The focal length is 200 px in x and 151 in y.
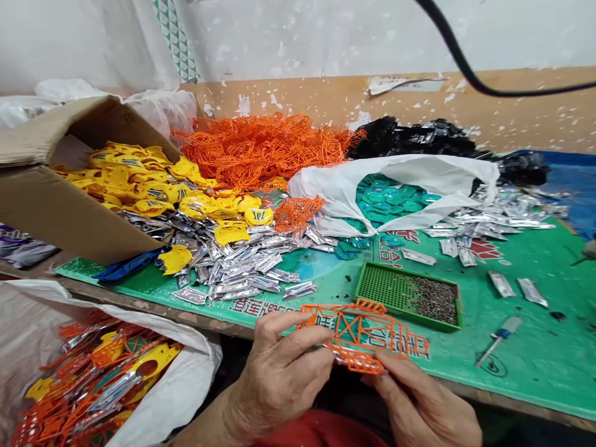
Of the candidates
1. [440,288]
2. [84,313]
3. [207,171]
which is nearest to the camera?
[440,288]

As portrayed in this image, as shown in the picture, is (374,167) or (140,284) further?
(374,167)

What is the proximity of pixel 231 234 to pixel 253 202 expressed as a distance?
0.466 ft

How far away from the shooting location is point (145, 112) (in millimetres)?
470

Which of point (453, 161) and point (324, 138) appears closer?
point (453, 161)

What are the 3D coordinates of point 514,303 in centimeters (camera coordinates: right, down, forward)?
(33.3, 16.5, 32.0)

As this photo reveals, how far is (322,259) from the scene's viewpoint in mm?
391

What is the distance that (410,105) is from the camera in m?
0.677

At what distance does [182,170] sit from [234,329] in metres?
0.482

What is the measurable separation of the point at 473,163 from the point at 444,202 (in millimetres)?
116

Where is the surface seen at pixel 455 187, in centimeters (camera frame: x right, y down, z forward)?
(36.0, -10.8, 47.6)

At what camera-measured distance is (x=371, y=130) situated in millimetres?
648

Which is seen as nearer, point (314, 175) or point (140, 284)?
point (140, 284)

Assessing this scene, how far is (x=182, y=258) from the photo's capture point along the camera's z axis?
0.360 metres

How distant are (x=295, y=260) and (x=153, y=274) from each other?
27.3 centimetres

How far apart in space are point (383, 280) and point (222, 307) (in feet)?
0.892

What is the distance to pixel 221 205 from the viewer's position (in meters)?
0.473

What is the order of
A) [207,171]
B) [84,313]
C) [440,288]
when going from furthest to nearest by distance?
[207,171], [84,313], [440,288]

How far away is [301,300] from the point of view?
317mm

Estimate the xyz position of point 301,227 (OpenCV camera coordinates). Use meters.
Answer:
(0.007, 0.011, 0.452)

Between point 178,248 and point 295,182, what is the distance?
362 mm

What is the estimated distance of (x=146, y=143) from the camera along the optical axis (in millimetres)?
456

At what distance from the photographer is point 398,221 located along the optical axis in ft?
1.502
